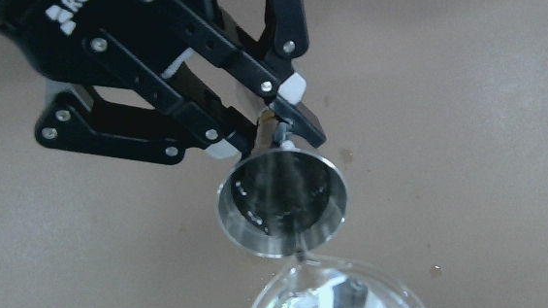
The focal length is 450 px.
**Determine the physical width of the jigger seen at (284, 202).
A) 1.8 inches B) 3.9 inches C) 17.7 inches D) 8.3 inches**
A

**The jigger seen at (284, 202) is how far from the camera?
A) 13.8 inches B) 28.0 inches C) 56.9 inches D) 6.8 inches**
D

